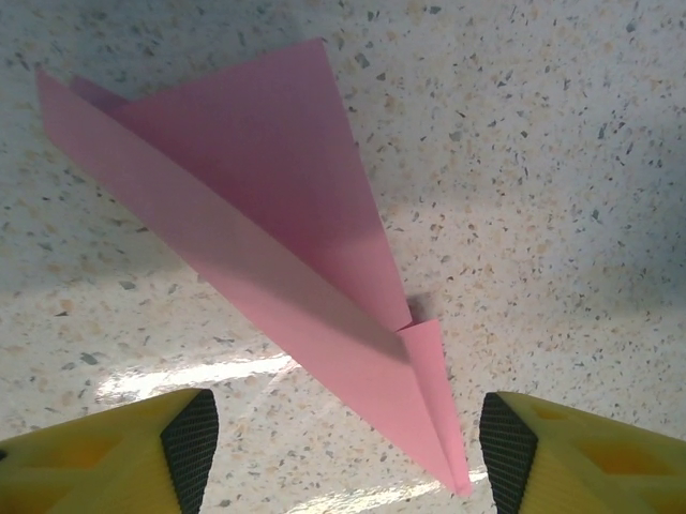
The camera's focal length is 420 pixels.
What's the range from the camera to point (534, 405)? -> Approximately 0.079 metres.
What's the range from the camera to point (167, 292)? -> Approximately 0.129 metres.
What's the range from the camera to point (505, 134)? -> Approximately 0.146 metres.
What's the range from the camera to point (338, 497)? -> Approximately 0.168 metres.
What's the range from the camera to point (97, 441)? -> Approximately 0.070 metres.
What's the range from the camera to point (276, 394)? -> Approximately 0.148 metres.
